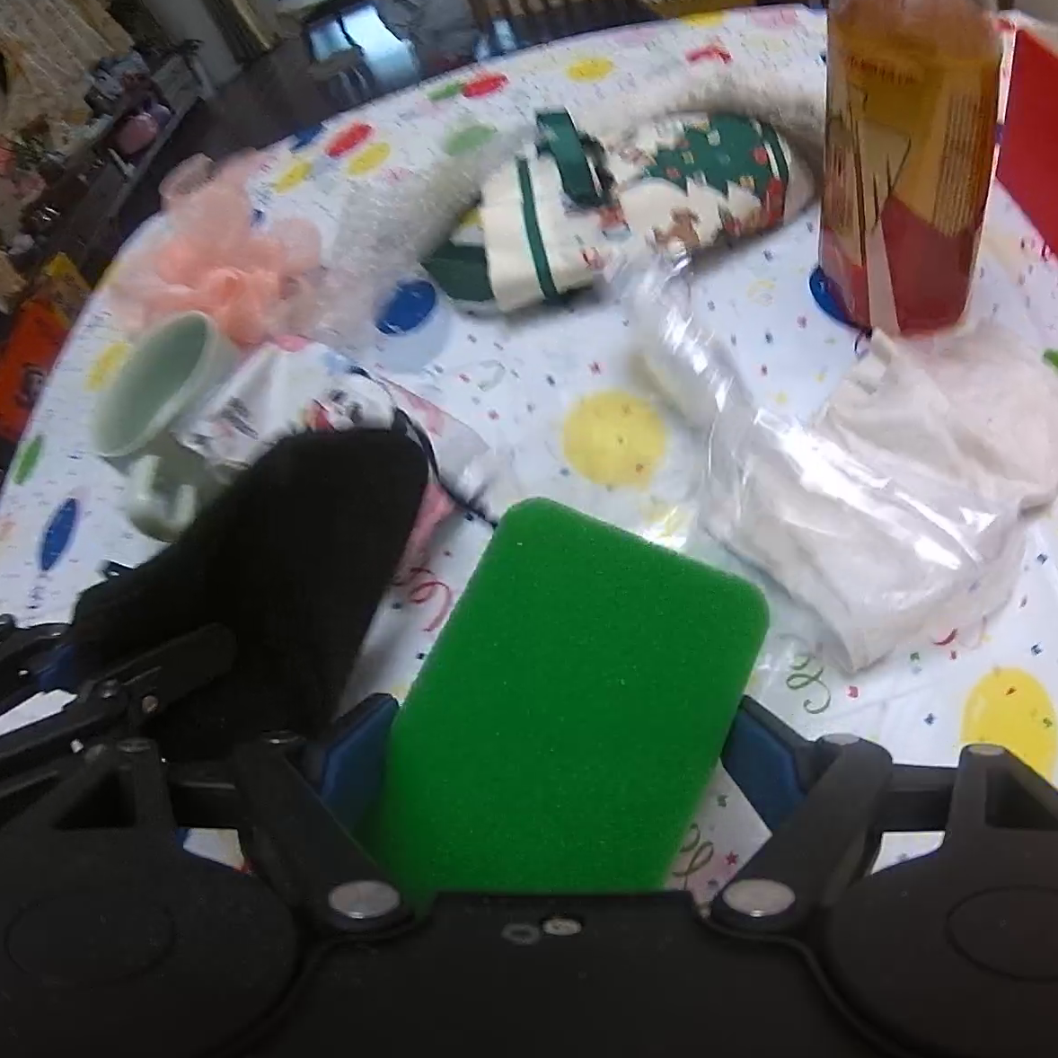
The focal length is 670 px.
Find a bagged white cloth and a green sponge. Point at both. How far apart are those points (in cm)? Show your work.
Bagged white cloth: at (894, 514), depth ≈ 19.4 cm
Green sponge: at (579, 702), depth ≈ 13.0 cm
Difference in the image plane ≈ 10.9 cm
Depth difference = 19.4 - 13.0 = 6.4 cm
Straight-line distance = √(difference in the image plane² + depth difference²) = √(10.9² + 6.4²) = 12.6 cm
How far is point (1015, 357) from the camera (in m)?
0.22
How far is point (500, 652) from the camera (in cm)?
13.4
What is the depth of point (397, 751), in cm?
12.5
